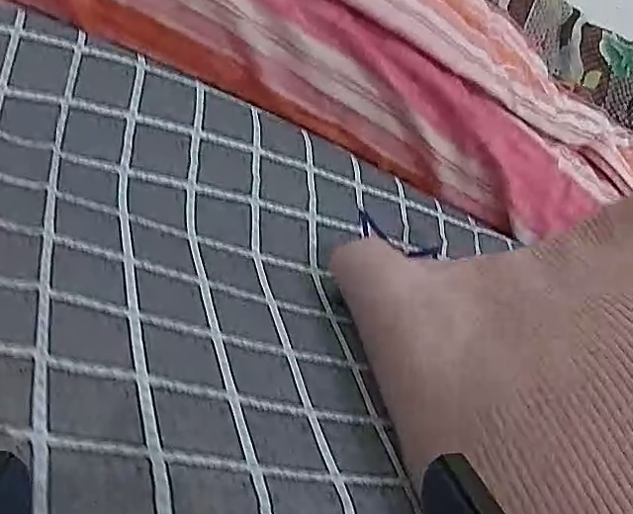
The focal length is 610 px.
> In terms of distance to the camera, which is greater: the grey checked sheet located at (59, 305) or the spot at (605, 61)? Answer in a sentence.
Checking the grey checked sheet located at (59, 305) against the spot at (605, 61), the farther from the camera turns out to be the spot at (605, 61).
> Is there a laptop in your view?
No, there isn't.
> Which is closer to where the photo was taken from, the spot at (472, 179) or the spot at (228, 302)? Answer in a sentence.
Of the spot at (228, 302) and the spot at (472, 179), the one nearer the lens is the spot at (228, 302).
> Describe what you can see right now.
A ribbed pinkish-beige item with a thin dark blue thing by its tip lies on a grey surface with a white grid pattern, with a pink, orange and white striped cloth and some patterned fabric behind it.
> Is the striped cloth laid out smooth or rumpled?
Rumpled
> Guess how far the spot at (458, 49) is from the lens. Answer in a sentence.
The z-distance from the camera to the spot at (458, 49) is 47.5 centimetres.
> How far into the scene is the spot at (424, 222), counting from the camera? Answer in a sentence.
The depth of the spot at (424, 222) is 47.3 centimetres.
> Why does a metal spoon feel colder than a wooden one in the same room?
Metal conducts heat away from your hand faster than wood does.
